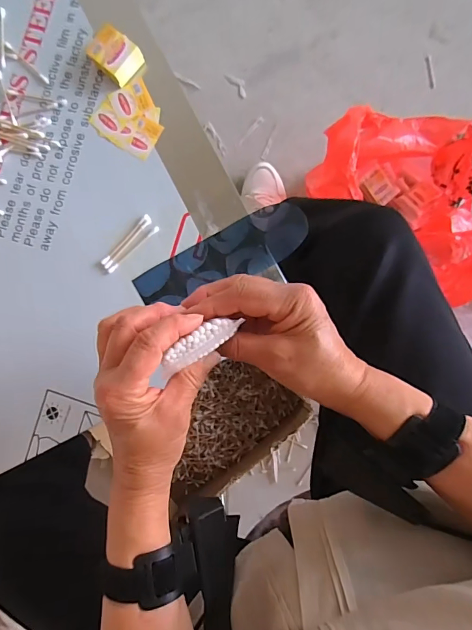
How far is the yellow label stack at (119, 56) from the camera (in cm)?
44.1
